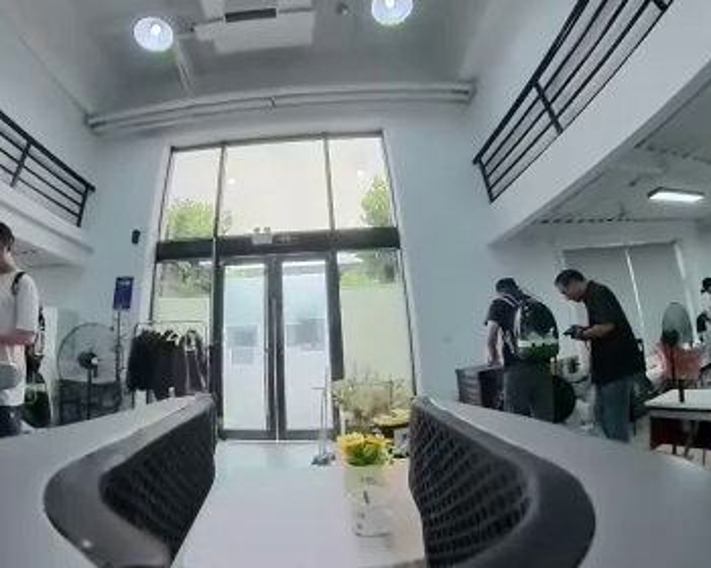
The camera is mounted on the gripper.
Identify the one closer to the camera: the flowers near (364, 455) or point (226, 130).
The flowers near (364, 455) is the nearer one.
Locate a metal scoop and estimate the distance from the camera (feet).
I'd need a view that shows the metal scoop, and this one doesn't.
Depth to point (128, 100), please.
That's 11.8 feet.
